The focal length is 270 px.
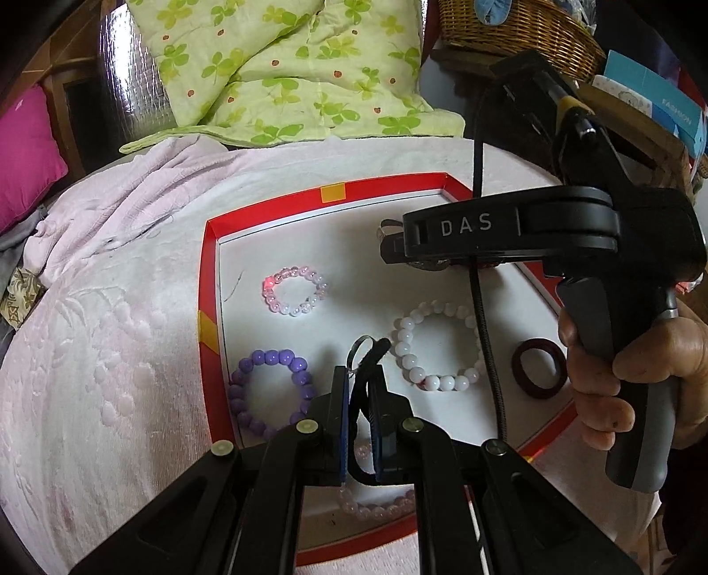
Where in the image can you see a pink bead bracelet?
[294, 290]

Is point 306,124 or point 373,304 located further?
point 306,124

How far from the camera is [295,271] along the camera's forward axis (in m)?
0.205

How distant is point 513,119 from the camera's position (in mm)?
708

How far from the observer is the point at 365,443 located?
129 mm

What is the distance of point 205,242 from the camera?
19.9 cm

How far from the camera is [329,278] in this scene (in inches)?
8.02

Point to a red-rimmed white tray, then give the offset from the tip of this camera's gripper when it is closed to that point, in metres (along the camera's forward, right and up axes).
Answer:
(207,274), offset (0.055, -0.111, 0.057)

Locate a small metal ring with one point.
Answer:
[363, 349]

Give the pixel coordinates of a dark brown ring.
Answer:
[537, 367]

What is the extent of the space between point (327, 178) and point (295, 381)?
0.279 m

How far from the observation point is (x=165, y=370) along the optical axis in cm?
16.0

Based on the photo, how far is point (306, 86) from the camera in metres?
0.496

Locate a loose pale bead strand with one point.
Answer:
(376, 508)

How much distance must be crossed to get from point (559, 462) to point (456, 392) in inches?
3.71

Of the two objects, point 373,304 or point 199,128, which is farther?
point 199,128

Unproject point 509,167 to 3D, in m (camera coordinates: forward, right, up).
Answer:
(0.415, 0.302, 0.264)

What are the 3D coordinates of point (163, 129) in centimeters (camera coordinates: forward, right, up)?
(52.5, -56.0, 51.1)

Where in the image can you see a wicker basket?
[513, 26]

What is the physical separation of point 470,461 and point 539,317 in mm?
173

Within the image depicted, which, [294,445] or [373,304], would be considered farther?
[373,304]

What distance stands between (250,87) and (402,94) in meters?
0.411

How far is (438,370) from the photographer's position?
0.157m
